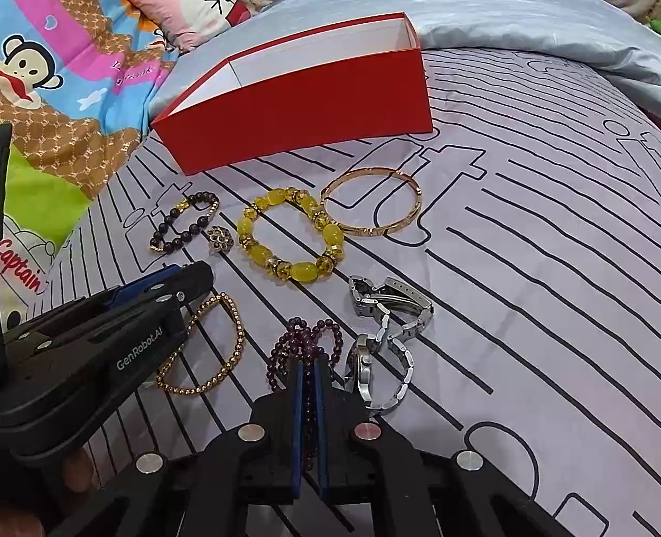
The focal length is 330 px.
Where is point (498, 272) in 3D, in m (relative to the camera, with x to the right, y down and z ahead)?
(0.080, 0.001, 0.141)

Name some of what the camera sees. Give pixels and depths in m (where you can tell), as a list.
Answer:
- silver metal watch [387, 324]: 0.133 m
- thin gold bead chain [202, 345]
- dark purple bead bracelet [307, 342]

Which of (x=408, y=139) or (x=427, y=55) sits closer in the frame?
(x=408, y=139)

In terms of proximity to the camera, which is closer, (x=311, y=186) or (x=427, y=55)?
(x=311, y=186)

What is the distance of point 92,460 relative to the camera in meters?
0.13

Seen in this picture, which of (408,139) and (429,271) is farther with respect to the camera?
(408,139)

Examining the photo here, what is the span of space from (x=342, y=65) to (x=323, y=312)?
159mm

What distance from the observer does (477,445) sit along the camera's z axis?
10.0 centimetres

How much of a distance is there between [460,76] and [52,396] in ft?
1.22

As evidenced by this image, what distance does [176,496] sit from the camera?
2.10 inches

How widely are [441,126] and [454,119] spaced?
0.052ft

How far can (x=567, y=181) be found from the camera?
158mm

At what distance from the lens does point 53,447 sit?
56 mm

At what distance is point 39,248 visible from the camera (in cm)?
29.1

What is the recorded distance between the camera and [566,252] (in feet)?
0.44

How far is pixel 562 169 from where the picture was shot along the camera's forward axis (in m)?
0.17

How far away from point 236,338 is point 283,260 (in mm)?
49

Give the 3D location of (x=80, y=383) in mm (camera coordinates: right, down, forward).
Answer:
(-70, 31, 68)
